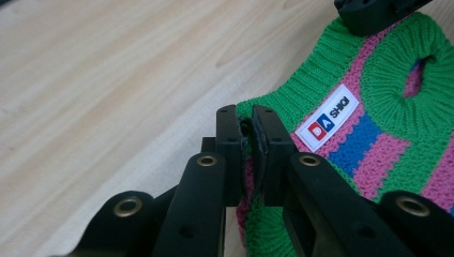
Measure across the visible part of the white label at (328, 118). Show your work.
True size ~ 1.3 cm
Opposite edges: (318, 108), (337, 127)
Size in the image = sqrt((337 - 318)**2 + (127 - 108)**2) = 27 px
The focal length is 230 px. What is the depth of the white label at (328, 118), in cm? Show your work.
Distance from the camera = focal length * true size / size in the image = 230 * 1.3 / 27 = 11.1 cm
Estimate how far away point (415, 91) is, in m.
0.130
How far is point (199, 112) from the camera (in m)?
0.147
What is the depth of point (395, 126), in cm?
11.4
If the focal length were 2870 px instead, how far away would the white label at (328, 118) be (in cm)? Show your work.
Distance from the camera = focal length * true size / size in the image = 2870 * 1.3 / 27 = 138.2 cm
